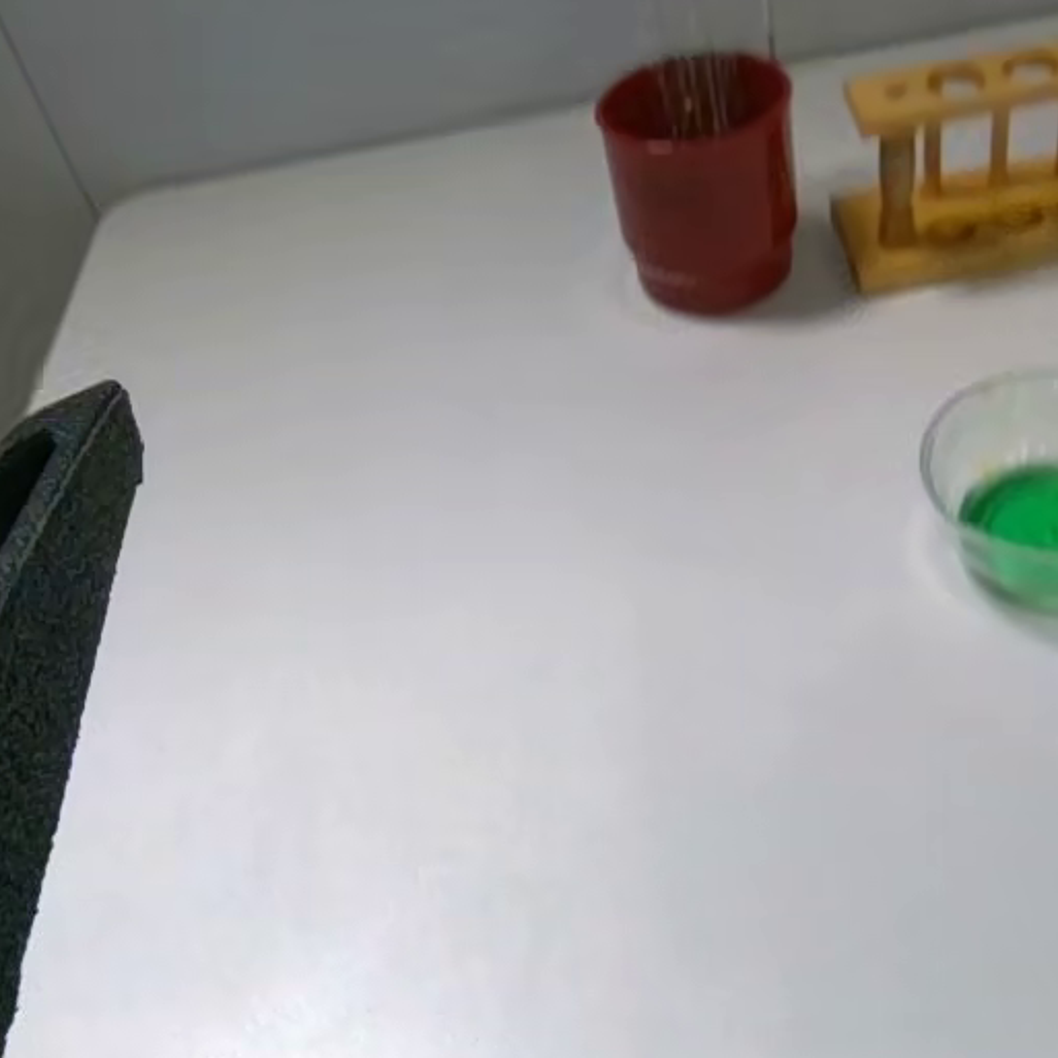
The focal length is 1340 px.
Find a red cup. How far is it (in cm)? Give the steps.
Location: (696, 176)
Endpoints: (689, 59), (704, 312)
Size in pixels = √((704 − 689)² + (312 − 59)²) = 253 px
Actual size ≈ 11.0 cm
Depth = focal length × actual size / size in pixels = 1340 × 11.0 / 253 = 58.3 cm
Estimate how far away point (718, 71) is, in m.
0.57
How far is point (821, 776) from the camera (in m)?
0.41
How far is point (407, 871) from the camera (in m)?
0.41
